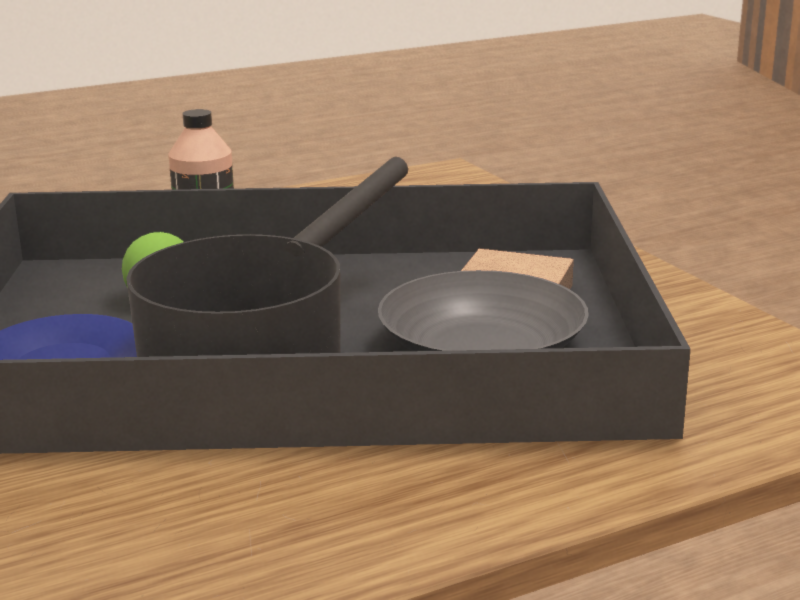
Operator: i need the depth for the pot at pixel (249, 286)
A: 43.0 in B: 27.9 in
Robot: A
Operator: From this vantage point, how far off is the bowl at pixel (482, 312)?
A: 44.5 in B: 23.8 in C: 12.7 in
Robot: A
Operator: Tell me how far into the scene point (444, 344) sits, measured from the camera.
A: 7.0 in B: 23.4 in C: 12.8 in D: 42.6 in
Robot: D
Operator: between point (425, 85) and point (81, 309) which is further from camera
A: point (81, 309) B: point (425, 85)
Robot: B
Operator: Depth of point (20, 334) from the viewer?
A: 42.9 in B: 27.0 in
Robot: A
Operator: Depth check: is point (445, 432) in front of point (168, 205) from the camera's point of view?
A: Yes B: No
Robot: A
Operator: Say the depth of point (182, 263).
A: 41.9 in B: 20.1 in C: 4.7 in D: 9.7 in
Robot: A
